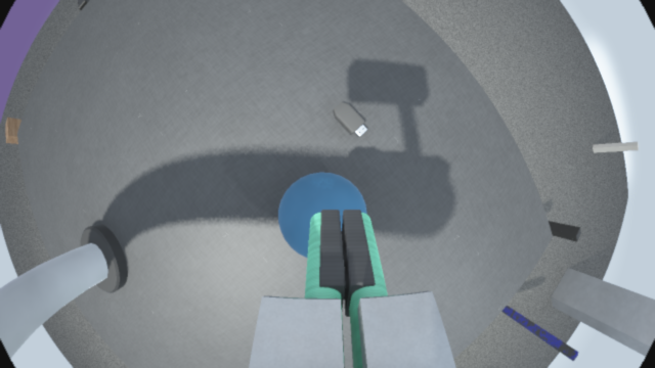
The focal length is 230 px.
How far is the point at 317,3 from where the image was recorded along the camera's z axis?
0.19 m

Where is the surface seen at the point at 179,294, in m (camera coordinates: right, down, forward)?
(-0.166, 0.125, 0.193)

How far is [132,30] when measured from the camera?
17.3 centimetres

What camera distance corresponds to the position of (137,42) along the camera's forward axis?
0.576ft

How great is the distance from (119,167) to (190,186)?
11.2 cm

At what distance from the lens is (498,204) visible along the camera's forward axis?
21.8 cm

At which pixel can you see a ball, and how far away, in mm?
(311, 202), 138 mm

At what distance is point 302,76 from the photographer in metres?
0.20

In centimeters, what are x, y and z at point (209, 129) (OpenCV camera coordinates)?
(-11.3, -5.2, 19.1)

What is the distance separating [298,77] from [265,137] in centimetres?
6.5

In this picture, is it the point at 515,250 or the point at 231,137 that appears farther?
the point at 515,250

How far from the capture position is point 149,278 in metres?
0.19

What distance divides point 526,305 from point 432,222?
208.6 cm

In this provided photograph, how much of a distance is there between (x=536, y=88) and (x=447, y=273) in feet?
6.33

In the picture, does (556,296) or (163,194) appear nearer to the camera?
(163,194)

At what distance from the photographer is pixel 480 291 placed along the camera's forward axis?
22.2 cm

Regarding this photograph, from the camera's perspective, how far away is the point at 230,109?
7.55 inches

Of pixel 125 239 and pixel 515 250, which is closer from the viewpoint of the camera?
pixel 125 239

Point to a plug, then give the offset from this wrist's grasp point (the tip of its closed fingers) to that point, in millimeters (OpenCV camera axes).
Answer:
(349, 119), offset (13, -78, 87)
